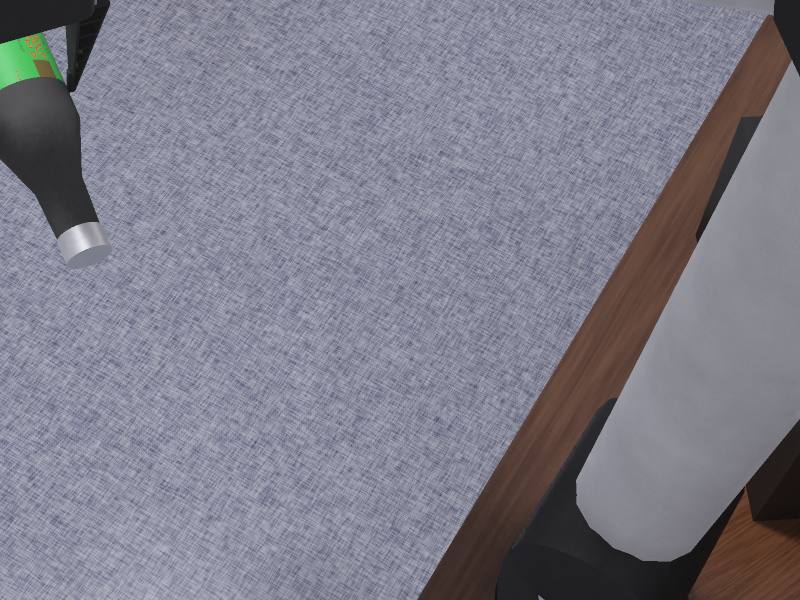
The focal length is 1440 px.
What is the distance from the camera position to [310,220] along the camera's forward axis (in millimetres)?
2131

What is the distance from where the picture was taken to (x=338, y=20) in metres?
2.32

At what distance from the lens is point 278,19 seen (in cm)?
231.4

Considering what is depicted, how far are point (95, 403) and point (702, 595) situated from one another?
43.68 inches

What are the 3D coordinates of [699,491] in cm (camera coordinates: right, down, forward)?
(15.4, 9.9, 74.0)

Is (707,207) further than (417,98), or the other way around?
(417,98)

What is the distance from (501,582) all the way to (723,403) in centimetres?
43.6

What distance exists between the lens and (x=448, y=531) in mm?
1903

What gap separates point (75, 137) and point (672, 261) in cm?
53.8

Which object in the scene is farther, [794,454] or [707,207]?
[707,207]

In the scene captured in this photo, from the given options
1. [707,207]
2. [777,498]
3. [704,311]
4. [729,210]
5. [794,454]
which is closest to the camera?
[729,210]

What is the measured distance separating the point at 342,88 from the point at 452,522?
0.73 m

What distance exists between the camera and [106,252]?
35.97 inches

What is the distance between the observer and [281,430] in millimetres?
1967

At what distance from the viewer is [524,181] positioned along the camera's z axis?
217.4 cm

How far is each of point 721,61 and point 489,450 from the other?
77.9cm

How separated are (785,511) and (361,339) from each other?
1.01 m

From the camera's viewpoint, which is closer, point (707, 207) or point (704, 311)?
point (704, 311)

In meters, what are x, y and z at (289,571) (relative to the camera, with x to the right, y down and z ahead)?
(-0.144, 0.353, 1.871)

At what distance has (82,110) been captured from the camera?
221.8cm

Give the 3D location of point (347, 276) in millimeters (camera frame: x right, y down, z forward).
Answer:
(-76, -34, 2087)

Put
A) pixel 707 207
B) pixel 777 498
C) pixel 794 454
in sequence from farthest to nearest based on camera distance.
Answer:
1. pixel 707 207
2. pixel 777 498
3. pixel 794 454

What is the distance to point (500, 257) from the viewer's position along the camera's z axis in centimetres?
210.9
